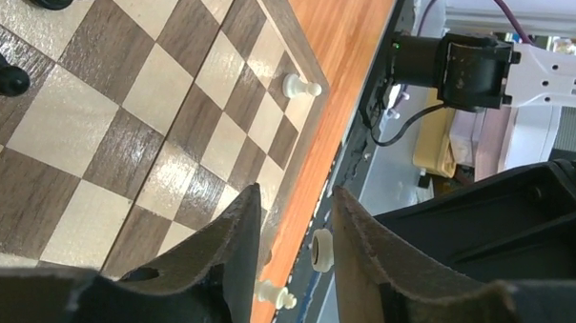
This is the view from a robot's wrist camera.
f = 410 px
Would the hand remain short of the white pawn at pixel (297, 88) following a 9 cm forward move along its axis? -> yes
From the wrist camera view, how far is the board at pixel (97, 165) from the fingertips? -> approx. 7.6 cm
